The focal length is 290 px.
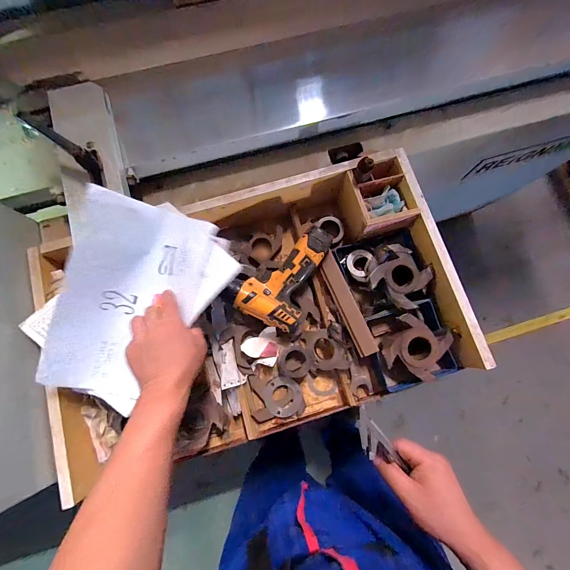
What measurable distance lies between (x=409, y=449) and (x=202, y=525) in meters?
1.052

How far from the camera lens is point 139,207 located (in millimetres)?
435

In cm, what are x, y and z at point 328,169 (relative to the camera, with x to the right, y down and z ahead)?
(7.9, -21.1, 52.8)

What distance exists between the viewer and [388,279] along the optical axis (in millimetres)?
508

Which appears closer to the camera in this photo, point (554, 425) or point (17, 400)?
point (17, 400)

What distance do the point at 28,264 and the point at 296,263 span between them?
448 millimetres

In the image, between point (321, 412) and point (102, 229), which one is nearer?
point (102, 229)

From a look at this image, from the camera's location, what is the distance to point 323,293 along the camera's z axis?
1.849 feet

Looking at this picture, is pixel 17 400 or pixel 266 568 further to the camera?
pixel 17 400

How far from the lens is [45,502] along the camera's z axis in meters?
0.399

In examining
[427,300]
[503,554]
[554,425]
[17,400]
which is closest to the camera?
[503,554]

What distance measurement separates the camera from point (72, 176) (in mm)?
464

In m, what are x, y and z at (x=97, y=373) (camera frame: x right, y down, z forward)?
(-0.289, 0.137, 0.445)

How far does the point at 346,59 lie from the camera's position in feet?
3.054

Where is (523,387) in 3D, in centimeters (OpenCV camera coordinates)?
(100.7, 43.3, 122.0)

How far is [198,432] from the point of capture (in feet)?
1.552

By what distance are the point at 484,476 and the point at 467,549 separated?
121.9cm

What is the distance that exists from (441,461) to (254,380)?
0.310 m

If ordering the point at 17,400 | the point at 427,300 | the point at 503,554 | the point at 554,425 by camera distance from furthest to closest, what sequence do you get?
the point at 554,425 → the point at 427,300 → the point at 17,400 → the point at 503,554

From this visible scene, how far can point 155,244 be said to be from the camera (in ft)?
1.500

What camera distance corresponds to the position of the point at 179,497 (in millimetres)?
1069

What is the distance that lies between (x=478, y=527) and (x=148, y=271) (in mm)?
547

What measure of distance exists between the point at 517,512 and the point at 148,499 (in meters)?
1.567
